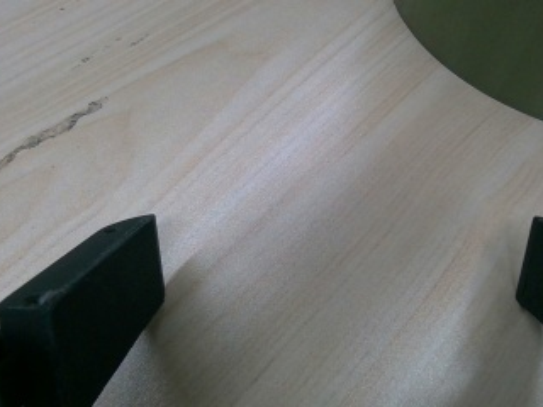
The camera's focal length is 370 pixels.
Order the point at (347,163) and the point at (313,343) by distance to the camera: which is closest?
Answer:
the point at (313,343)
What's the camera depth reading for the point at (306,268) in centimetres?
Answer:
approx. 10.0 centimetres
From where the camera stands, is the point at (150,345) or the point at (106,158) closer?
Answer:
the point at (150,345)
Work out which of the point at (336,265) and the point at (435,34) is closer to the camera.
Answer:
the point at (336,265)
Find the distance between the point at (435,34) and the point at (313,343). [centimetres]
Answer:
approx. 11.4 centimetres
